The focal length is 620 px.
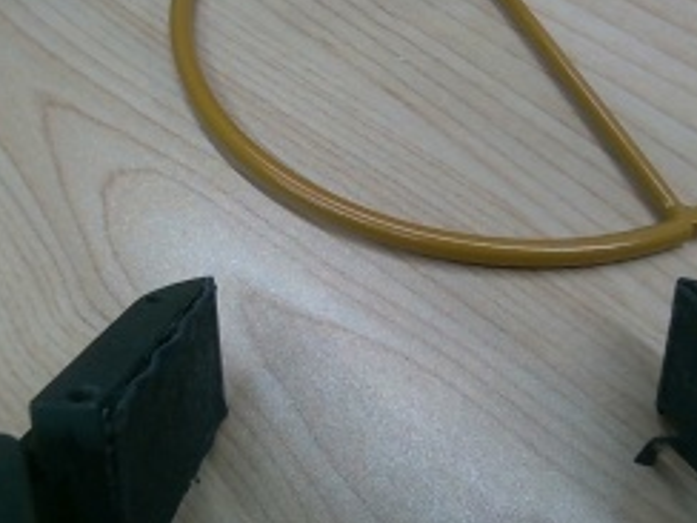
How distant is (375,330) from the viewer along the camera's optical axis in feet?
0.370

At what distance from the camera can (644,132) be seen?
0.131m

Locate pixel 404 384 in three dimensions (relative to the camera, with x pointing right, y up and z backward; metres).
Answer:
(0.010, -0.021, -0.107)

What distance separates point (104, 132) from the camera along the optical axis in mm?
142

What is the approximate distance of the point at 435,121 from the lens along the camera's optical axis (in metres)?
0.137

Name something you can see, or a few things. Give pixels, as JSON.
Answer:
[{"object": "ring", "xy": [498, 241]}]

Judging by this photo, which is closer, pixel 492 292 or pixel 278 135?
pixel 492 292

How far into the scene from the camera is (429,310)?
114 millimetres

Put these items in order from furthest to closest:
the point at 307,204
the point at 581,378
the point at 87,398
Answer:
1. the point at 307,204
2. the point at 581,378
3. the point at 87,398

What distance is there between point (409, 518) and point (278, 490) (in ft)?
0.070

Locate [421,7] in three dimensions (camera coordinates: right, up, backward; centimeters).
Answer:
(1.9, 6.5, -15.8)

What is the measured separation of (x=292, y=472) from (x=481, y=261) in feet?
0.168

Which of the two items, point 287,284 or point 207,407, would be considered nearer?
point 207,407

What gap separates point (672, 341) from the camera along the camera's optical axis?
8.3 cm

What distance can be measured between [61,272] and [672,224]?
4.69 inches

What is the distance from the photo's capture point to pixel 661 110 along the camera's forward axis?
134 mm

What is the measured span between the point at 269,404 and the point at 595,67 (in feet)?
0.348

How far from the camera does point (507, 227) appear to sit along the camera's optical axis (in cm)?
12.1
